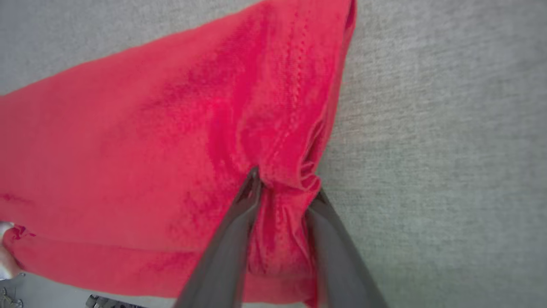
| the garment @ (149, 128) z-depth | 107 mm |
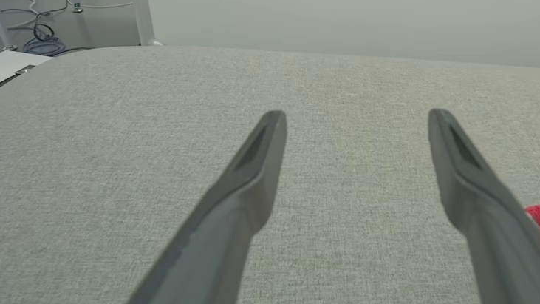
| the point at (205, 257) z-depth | 72 mm |
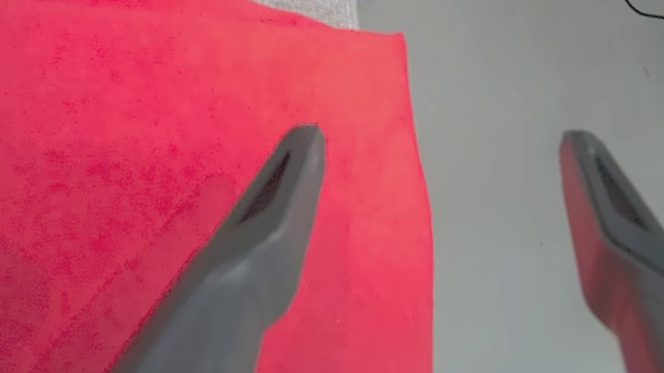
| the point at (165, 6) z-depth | 170 mm |
